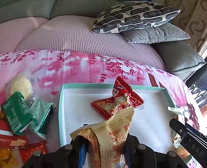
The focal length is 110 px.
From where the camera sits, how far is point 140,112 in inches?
9.39

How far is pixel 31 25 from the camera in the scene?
19.71 inches

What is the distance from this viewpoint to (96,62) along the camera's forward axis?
12.31 inches

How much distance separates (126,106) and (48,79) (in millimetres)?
189

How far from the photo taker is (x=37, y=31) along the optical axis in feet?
1.288

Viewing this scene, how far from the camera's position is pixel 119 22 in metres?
0.416

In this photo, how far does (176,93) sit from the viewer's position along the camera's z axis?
35.2cm

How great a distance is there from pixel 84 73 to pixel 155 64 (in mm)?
377

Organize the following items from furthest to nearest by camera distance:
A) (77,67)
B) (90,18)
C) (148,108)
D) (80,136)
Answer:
(90,18) → (77,67) → (148,108) → (80,136)

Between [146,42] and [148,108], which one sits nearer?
[148,108]

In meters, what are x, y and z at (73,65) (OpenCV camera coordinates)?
(-0.083, -0.055, 0.284)

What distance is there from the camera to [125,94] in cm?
19.0

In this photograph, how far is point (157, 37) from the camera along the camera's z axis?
18.35 inches

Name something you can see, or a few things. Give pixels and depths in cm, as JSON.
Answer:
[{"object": "teal-rimmed white tray", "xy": [145, 87], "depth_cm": 26.4}, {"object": "pink cartoon cloth", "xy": [76, 65], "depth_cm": 28.6}, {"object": "red snack packet", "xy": [117, 100], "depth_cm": 18.4}, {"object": "tan snack packet", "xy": [108, 145], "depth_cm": 8.1}]

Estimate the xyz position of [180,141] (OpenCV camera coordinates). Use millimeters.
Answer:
(108, 73, 98)

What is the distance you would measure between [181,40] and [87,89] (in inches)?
25.35

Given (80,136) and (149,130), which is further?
(149,130)

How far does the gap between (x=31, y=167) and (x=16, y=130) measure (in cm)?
9.1
